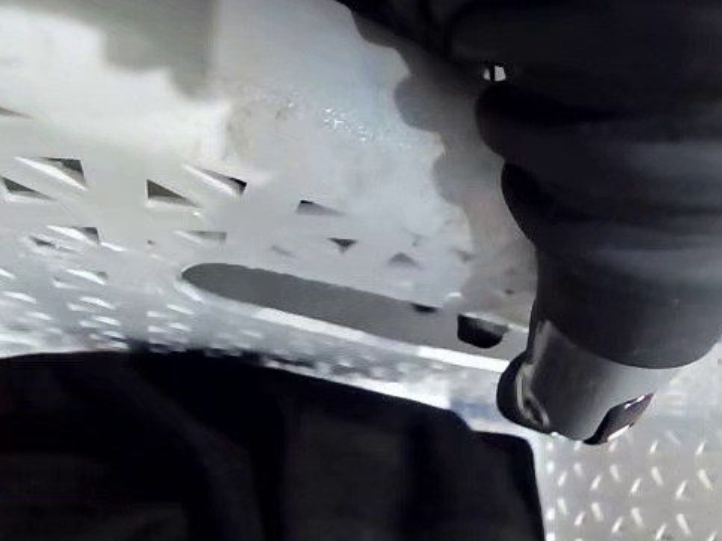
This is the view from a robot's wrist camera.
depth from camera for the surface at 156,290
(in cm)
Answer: around 12.7 cm
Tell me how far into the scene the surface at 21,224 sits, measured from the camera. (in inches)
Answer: around 3.9 in
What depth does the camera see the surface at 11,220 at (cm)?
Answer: around 9.7 cm
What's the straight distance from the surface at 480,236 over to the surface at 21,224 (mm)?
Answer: around 91 mm
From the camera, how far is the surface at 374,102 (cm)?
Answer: around 6.4 cm
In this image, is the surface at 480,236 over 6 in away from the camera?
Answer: no
